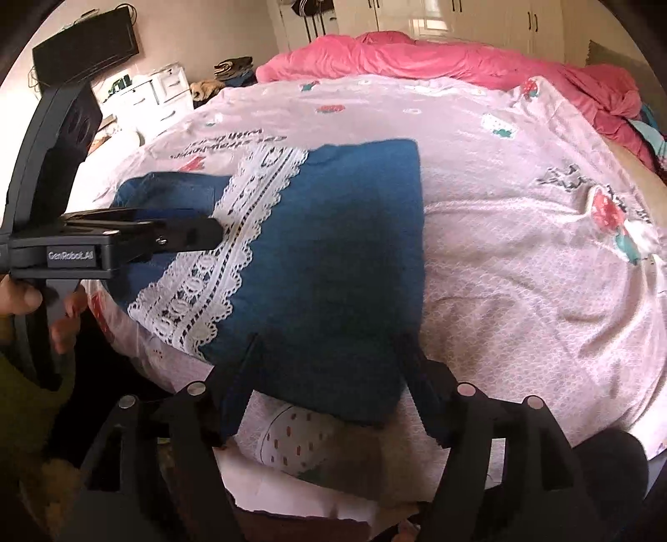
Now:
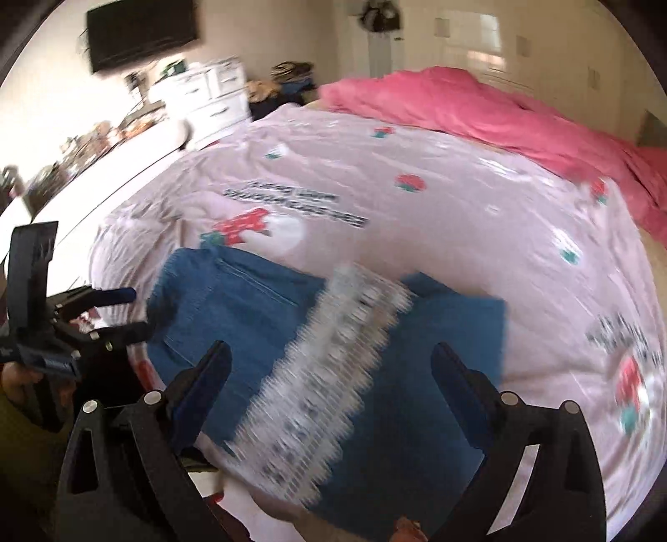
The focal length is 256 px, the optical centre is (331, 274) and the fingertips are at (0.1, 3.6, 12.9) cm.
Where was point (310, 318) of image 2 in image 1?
[223, 193]
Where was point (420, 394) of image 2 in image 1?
[323, 215]
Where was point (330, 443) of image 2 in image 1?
[231, 276]
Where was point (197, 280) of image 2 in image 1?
[136, 194]
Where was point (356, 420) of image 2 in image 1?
[256, 248]
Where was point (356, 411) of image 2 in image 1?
[255, 238]
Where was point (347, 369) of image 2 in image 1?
[248, 210]
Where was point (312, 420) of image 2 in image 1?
[214, 259]
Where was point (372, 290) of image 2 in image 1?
[273, 155]
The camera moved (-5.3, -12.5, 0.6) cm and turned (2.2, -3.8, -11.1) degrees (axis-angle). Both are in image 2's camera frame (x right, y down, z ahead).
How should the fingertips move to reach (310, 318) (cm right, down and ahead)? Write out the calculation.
In image 1: (223, 193)
Lens distortion: too large to triangulate
Depth ≈ 22.1 cm
Right of the camera = (x - centre x) · depth / focal length = (310 - 331) · 22.1 / 256 = -1.8 cm
Down from the camera = (y - centre y) · depth / focal length = (318 - 274) · 22.1 / 256 = 3.8 cm
Offset = (right, down, depth) - fingertips = (-1.8, 3.8, 22.1) - (0.1, 3.6, 12.9) = (-1.9, 0.2, 9.2) cm
Between the fingers? no
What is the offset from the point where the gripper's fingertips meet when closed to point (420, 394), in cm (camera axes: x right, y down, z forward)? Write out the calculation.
In image 1: (323, 215)
Lens distortion: too large to triangulate
Depth ≈ 17.1 cm
Right of the camera ≈ 6.7 cm
Down from the camera ≈ 9.1 cm
Offset = (right, down, depth) - fingertips = (6.7, 9.1, 17.1) - (0.1, 3.6, 12.9) = (6.6, 5.5, 4.2) cm
Between the fingers? no
